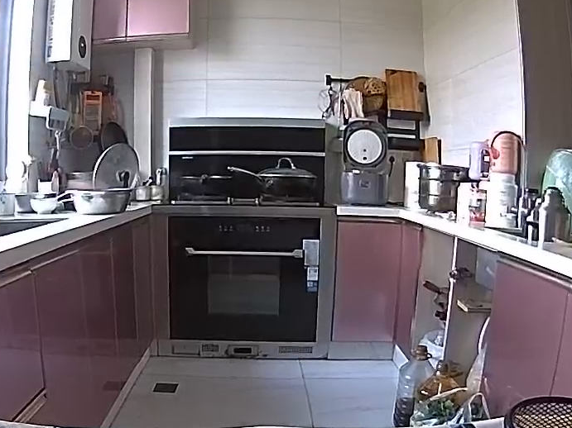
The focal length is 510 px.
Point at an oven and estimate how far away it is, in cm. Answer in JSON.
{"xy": [251, 273], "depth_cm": 257.2}
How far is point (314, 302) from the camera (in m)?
2.593
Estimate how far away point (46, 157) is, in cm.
239.3
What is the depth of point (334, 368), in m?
2.526
